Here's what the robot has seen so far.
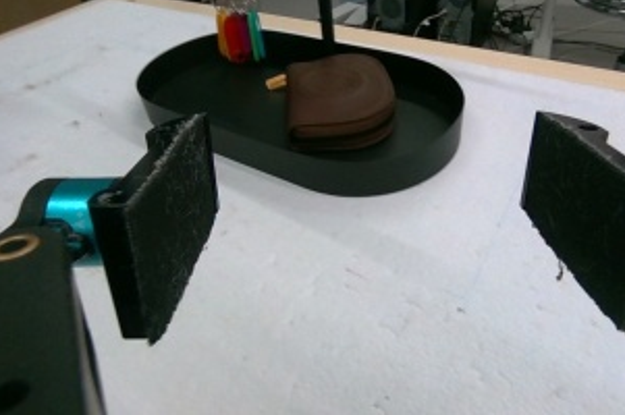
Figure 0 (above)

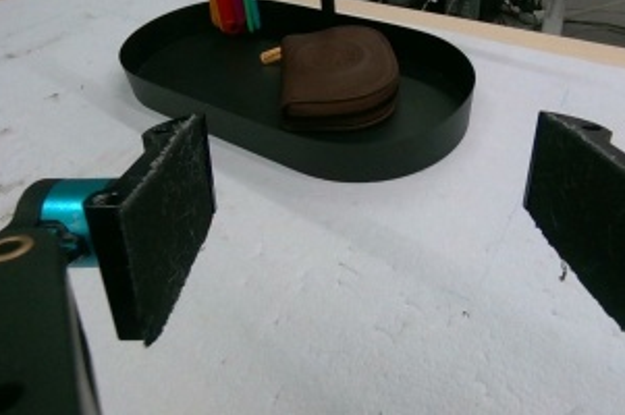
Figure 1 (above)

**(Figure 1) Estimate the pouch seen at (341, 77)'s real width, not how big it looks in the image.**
~0.081m.

